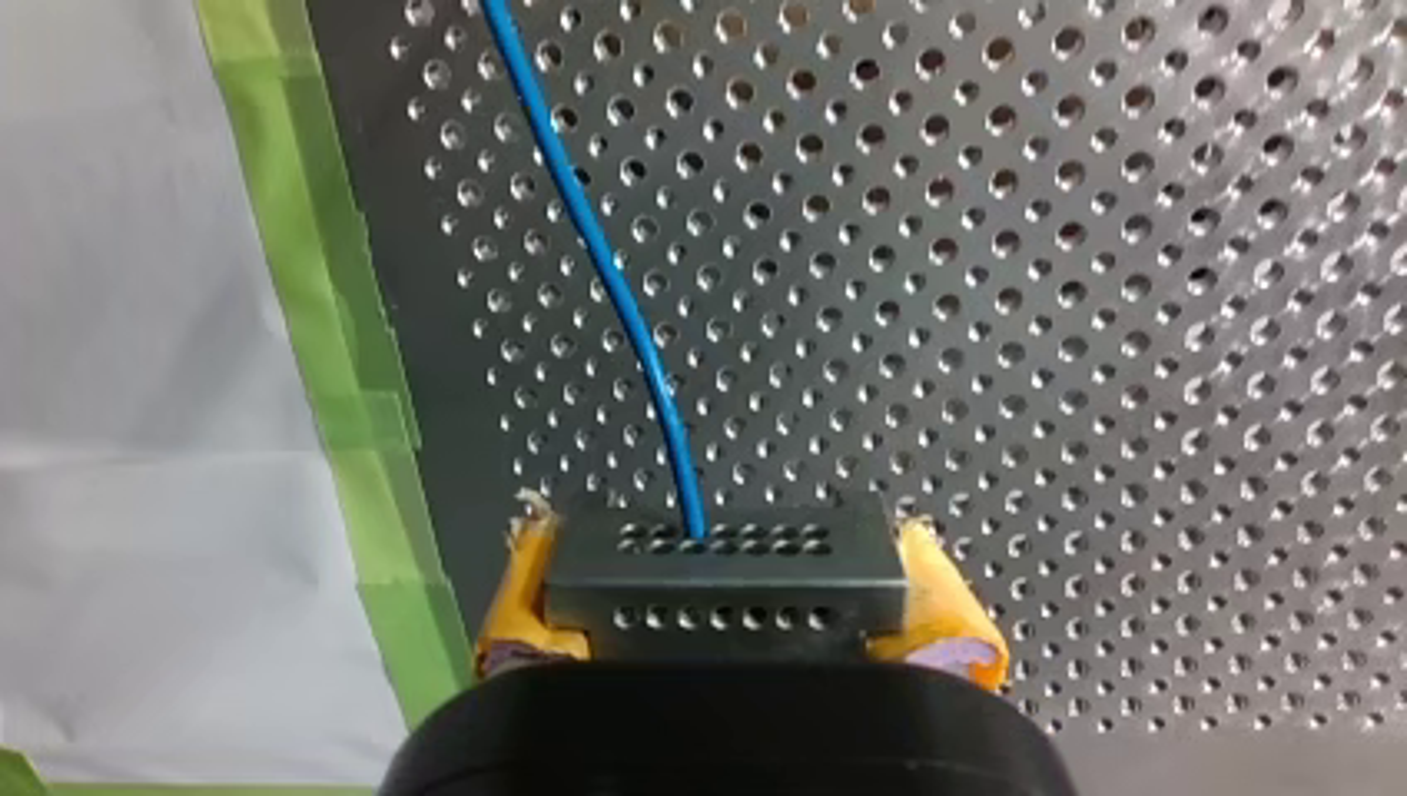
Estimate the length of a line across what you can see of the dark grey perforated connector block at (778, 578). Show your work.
True size ≈ 4.2 cm
Edges: (545, 578), (904, 578)
Apparent size = 904 - 545 = 359 px
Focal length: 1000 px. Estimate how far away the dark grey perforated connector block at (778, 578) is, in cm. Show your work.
Distance = focal length * true size / apparent size = 1000 * 4.2 / 359 = 11.7 cm
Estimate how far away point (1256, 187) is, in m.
0.31
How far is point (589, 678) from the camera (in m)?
0.09
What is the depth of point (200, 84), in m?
0.35
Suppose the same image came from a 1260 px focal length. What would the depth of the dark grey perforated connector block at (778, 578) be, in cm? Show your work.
Distance = focal length * true size / apparent size = 1260 * 4.2 / 359 = 14.7 cm
